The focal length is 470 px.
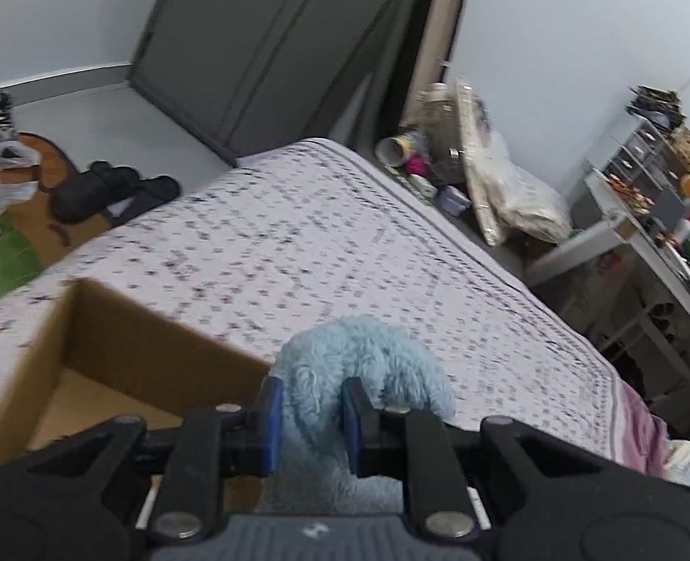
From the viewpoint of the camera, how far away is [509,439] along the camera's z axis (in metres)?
0.088

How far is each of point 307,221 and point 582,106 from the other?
2.913 ft

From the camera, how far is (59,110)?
1155 millimetres

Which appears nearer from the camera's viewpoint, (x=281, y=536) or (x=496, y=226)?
(x=281, y=536)

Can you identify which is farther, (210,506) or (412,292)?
(412,292)

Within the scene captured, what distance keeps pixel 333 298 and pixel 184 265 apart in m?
0.162

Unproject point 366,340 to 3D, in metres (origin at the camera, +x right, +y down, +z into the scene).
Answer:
(0.008, 0.021, 0.161)

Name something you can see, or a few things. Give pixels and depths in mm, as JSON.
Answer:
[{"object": "blue plush toy", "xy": [358, 362], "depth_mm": 154}, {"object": "bed", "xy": [383, 249], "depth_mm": 618}]

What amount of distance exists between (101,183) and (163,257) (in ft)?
2.428

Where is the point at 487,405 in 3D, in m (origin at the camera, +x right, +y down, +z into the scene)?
(0.165, 0.142, 0.505)

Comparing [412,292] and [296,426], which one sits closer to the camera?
[296,426]

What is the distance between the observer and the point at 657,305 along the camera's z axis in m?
1.006

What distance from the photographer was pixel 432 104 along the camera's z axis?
3.110ft

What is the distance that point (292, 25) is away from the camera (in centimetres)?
120.4

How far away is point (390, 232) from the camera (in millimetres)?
657

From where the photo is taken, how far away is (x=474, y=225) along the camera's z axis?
0.926 m

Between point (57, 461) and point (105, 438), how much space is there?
0.043 feet

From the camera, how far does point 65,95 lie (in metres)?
1.218
